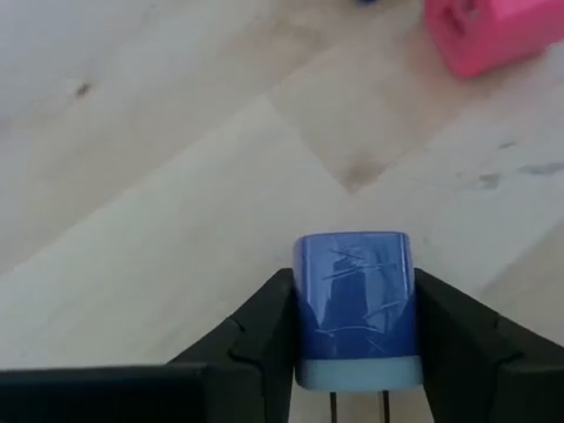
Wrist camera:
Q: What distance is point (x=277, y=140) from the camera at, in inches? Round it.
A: 5 inches
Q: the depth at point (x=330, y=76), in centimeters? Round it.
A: 13 centimeters
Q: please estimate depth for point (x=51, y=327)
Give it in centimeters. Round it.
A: 12 centimeters
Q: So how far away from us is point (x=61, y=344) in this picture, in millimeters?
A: 118 millimeters
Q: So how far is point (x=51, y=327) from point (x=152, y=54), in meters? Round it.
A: 0.10 meters
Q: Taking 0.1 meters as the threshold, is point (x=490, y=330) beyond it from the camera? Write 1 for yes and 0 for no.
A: 0
